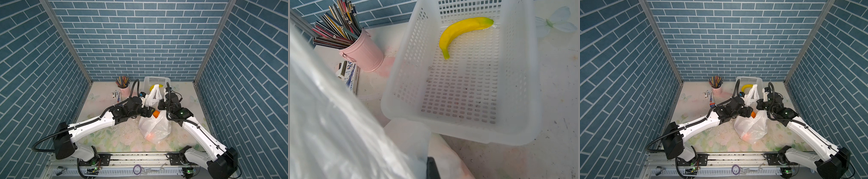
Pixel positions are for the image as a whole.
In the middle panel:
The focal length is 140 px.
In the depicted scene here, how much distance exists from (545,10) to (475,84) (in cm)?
27.8

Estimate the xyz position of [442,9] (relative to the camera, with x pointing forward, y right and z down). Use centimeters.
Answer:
(41.8, 2.2, -22.1)

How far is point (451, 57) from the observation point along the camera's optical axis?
0.408 m

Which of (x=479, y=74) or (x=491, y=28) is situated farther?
(x=491, y=28)

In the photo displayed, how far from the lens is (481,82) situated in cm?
35.8

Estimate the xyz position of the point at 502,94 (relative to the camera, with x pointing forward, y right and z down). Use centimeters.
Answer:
(33.5, 15.1, 0.9)

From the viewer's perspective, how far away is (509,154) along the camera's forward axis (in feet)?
0.957

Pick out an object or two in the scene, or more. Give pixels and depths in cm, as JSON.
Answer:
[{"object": "yellow banana", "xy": [462, 30], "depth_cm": 40.6}, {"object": "white perforated basket", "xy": [535, 60], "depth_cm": 24.6}]

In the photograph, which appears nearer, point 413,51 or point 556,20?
point 413,51

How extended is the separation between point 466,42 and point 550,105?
23.3 cm

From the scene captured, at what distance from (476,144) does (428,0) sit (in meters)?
0.366

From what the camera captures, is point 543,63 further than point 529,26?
Yes

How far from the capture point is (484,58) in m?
0.382

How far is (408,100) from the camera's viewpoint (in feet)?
1.096

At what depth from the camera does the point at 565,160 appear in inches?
10.62

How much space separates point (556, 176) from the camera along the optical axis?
26.5 cm

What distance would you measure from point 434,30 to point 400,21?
0.212 metres

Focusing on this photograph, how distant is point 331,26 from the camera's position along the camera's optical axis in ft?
1.257
